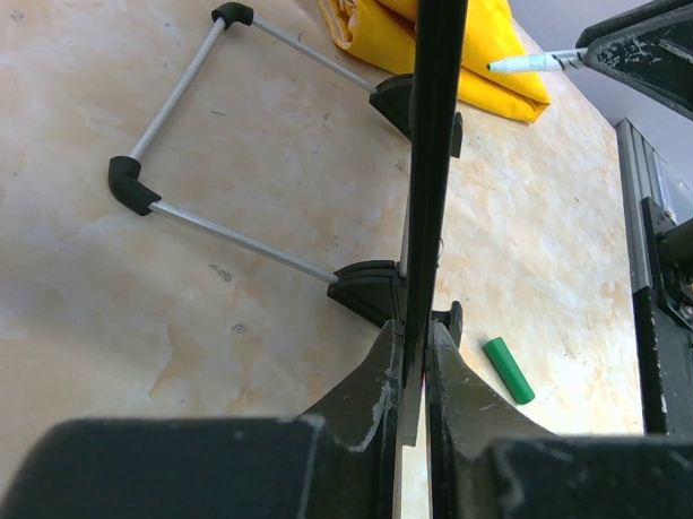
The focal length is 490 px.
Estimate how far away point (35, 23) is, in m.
0.202
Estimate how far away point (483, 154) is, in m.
0.409
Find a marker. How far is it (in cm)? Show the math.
Position in the image: (555, 61)
Edge pixels: (489, 69), (582, 58)
Apparent span = sqrt((582 - 489)**2 + (69 - 58)**2) = 94 px
Real span ~ 4.9 cm
Depth = focal length * real span / apparent span = 490 * 4.9 / 94 = 25.5 cm
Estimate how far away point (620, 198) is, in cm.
59.0
